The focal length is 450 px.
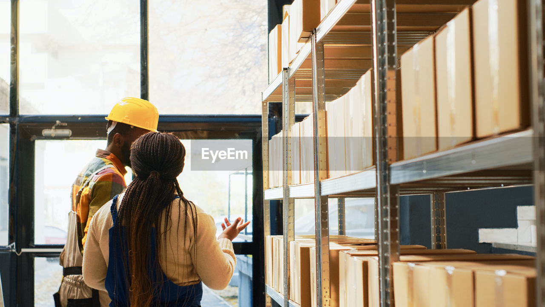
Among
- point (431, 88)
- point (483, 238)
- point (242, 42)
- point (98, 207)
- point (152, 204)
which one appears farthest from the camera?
point (242, 42)

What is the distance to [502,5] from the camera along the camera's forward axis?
2.66ft

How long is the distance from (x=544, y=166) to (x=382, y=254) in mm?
626

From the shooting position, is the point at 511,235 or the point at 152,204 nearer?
the point at 152,204

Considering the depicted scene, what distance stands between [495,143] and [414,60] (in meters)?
0.39

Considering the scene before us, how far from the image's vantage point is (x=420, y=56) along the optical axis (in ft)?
3.63

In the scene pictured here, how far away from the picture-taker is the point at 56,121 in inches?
132

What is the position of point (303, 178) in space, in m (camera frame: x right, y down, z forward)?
(0.15, 0.12, 2.18)

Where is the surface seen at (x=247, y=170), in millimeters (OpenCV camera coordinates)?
(-195, 130, 3500)

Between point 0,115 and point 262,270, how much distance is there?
2228 millimetres

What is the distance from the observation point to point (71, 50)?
3441 millimetres

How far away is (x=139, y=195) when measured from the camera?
5.39ft

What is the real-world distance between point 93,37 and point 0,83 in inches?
29.4

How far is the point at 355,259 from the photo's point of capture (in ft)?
4.88

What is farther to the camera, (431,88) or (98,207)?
(98,207)

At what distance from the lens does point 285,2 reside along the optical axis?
3562 mm

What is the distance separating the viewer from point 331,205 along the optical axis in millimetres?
3602

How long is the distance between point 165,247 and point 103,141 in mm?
2026

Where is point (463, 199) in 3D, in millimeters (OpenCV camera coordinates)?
(1319, 319, 3133)

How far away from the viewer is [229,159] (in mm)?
3490

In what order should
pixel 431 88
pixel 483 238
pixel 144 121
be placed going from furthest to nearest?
pixel 483 238 → pixel 144 121 → pixel 431 88

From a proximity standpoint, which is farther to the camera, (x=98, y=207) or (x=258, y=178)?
(x=258, y=178)

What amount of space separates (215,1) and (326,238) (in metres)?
2.41
